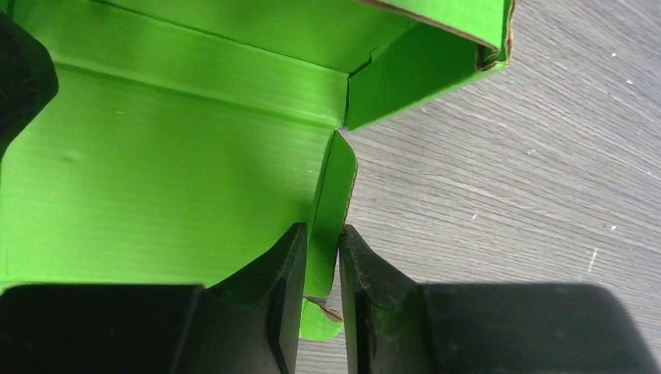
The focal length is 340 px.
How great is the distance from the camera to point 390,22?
0.322 feet

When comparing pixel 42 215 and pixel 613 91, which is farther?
pixel 613 91

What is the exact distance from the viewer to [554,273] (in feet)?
0.690

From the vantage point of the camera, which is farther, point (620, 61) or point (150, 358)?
point (620, 61)

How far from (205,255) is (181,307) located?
0.371 feet

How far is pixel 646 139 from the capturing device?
209mm

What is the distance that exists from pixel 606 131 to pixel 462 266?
0.391ft

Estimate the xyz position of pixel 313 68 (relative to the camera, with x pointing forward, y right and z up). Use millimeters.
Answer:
(136, -5, 49)

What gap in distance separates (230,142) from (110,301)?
4.17 inches

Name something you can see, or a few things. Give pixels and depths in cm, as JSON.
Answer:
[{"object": "box", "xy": [171, 179], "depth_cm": 13.0}]

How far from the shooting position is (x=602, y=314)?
33 mm

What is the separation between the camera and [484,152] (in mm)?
174

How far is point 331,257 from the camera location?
15.0cm

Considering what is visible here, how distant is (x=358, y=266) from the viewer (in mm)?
94

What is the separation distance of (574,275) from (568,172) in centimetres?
7.2

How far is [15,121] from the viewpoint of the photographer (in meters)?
0.076

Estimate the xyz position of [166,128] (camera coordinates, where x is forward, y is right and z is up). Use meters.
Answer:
(0.126, -0.060, 0.024)

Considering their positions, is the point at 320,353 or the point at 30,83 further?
the point at 320,353
